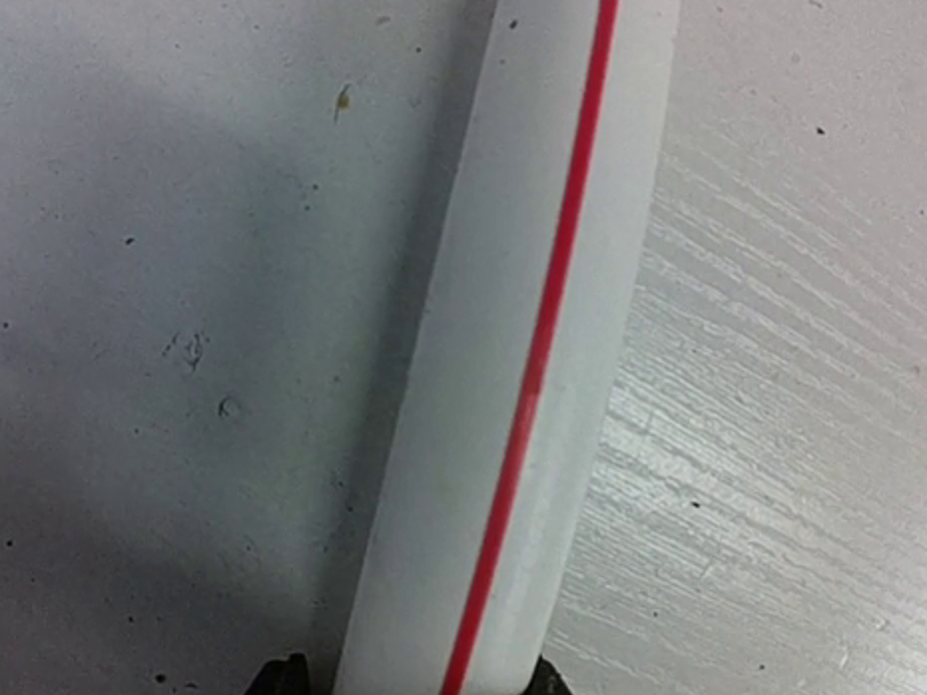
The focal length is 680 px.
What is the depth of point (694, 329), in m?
0.096
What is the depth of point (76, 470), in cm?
9.4
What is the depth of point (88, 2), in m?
0.095
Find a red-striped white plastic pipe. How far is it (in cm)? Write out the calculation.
Position in the image: (553, 190)
Opposite edges: (420, 335), (610, 380)
Size in pixels = sqrt((610 - 420)^2 + (380 - 335)^2) = 195 px
Actual size ≈ 2.7 cm
Distance = focal length * actual size / size in pixels = 680 * 2.7 / 195 = 9.4 cm
